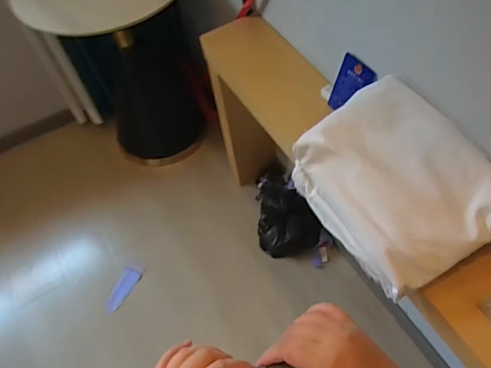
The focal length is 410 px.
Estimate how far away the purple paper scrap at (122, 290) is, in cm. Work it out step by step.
Endpoints: (137, 267), (108, 312)
True span ≈ 21.5 cm
Span in pixels = √((137 − 108)² + (312 − 267)²) = 54 px
Depth = focal length × true span / span in pixels = 410 × 21.5 / 54 = 163.2 cm
